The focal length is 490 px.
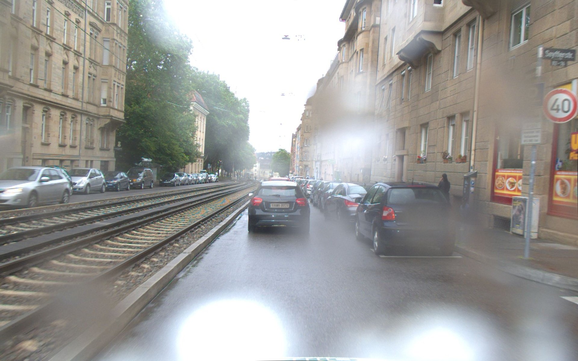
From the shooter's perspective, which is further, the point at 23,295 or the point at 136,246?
the point at 136,246

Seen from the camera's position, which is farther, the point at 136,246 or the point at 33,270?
the point at 136,246

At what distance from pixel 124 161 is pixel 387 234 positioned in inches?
2335

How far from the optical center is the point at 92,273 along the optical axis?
781 cm

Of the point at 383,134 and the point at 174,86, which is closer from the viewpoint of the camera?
the point at 383,134

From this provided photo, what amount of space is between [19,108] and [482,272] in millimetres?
30166

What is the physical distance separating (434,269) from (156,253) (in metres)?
5.27

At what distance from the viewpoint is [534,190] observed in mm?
12868

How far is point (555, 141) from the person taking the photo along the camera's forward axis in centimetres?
1233

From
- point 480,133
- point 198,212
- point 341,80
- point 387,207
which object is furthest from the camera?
point 341,80

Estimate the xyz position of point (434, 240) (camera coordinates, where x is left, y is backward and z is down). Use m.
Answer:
(-2.78, -9.61, 1.19)

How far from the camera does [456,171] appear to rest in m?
18.6

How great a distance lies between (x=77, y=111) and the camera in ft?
126

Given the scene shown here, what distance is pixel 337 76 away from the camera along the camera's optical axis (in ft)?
203

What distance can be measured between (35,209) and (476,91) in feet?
49.2

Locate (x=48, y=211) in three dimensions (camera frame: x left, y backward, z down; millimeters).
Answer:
(7942, -15772, 1038)

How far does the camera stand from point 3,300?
5.92 metres

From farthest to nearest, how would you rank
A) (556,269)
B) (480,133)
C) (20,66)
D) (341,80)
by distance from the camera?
(341,80), (20,66), (480,133), (556,269)

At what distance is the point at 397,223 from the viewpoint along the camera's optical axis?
9682mm

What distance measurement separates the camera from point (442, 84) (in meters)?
20.8

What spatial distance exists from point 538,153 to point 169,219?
1146 centimetres

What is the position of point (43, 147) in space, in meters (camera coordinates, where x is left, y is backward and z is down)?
(17.27, -33.55, -2.01)

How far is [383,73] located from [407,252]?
80.7ft
